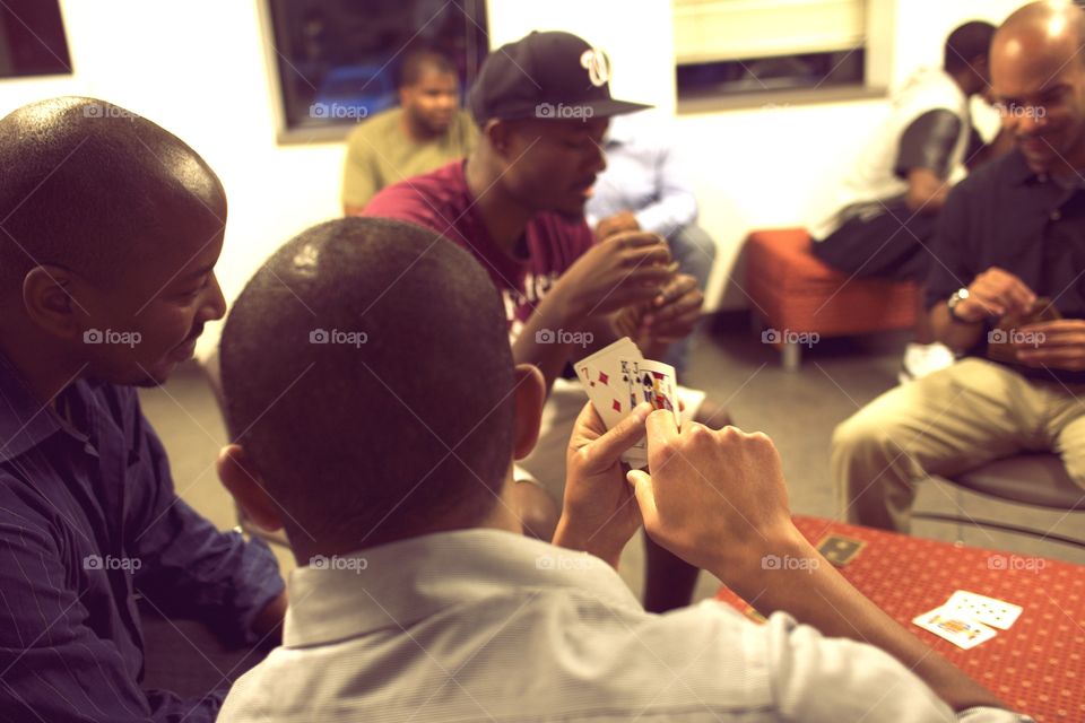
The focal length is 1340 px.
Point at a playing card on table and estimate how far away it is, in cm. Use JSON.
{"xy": [955, 627], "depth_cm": 136.3}
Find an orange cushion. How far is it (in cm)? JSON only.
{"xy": [819, 289], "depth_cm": 307.0}
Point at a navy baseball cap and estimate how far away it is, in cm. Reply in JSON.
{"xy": [546, 81], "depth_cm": 180.9}
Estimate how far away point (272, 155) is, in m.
3.263
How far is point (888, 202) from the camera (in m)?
3.014
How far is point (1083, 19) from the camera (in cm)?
185.9
